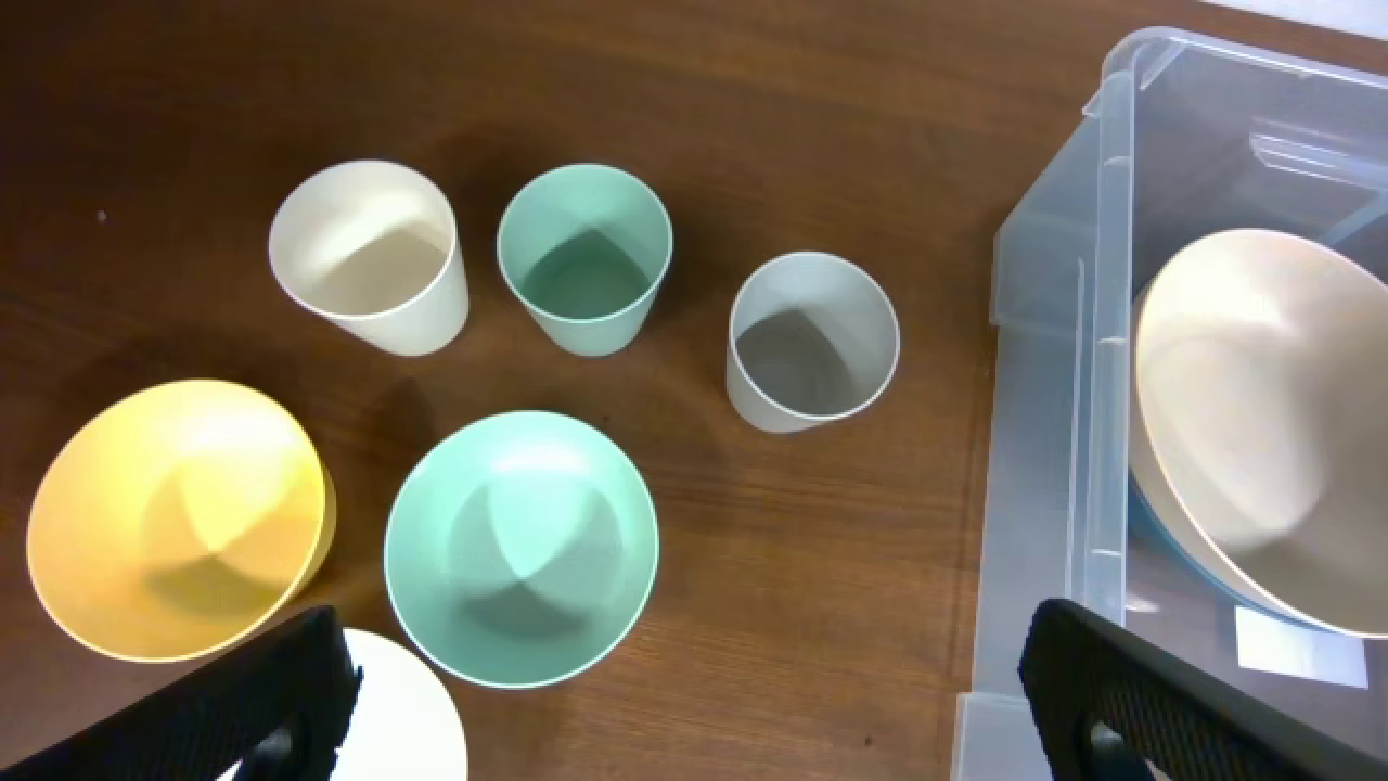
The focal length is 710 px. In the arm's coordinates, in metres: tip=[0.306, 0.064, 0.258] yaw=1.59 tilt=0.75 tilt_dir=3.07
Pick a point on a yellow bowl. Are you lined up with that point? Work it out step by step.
Yellow bowl: at (185, 510)
Spot straight below the gripper: (648, 612)
Offset right in the picture ≈ -0.229 m
Offset up in the picture ≈ 0.044 m
Picture right, in the arm's axes = (cos(yaw), sin(yaw)) = (cos(1.59), sin(1.59)) = (-0.019, 1.000)
Picture up, in the arm's axes = (-sin(yaw), cos(yaw)) = (-1.000, -0.019)
Move = offset right · picture right + offset up · picture up = -0.229 · (-0.019, 1.000) + 0.044 · (-1.000, -0.019) = (-0.040, -0.230) m
New position = tip + move = (0.306, 0.064) + (-0.040, -0.230) = (0.266, -0.166) m
Length of the move = √((-0.040)² + (-0.230)²) = 0.233 m
Lined up (within 0.02 m)? 0.233 ≥ 0.02, so no
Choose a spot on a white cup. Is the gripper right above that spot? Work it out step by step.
White cup: at (812, 328)
Spot straight below the gripper: (648, 612)
Offset right in the picture ≈ 0.083 m
Offset up in the picture ≈ 0.146 m
Picture right, in the arm's axes = (cos(yaw), sin(yaw)) = (cos(1.59), sin(1.59)) = (-0.019, 1.000)
Picture up, in the arm's axes = (-sin(yaw), cos(yaw)) = (-1.000, -0.019)
Move = offset right · picture right + offset up · picture up = 0.083 · (-0.019, 1.000) + 0.146 · (-1.000, -0.019) = (-0.148, 0.080) m
New position = tip + move = (0.306, 0.064) + (-0.148, 0.080) = (0.158, 0.144) m
Length of the move = √((-0.148)² + 0.080²) = 0.168 m
Lined up (within 0.02 m)? 0.168 ≥ 0.02, so no
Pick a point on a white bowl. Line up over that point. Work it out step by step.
White bowl: at (1261, 317)
Spot straight below the gripper: (648, 612)
Offset right in the picture ≈ 0.331 m
Offset up in the picture ≈ 0.157 m
Picture right, in the arm's axes = (cos(yaw), sin(yaw)) = (cos(1.59), sin(1.59)) = (-0.019, 1.000)
Picture up, in the arm's axes = (-sin(yaw), cos(yaw)) = (-1.000, -0.019)
Move = offset right · picture right + offset up · picture up = 0.331 · (-0.019, 1.000) + 0.157 · (-1.000, -0.019) = (-0.163, 0.328) m
New position = tip + move = (0.306, 0.064) + (-0.163, 0.328) = (0.143, 0.392) m
Length of the move = √((-0.163)² + 0.328²) = 0.366 m
Lined up already (within 0.02 m)? 0.366 ≥ 0.02, so no
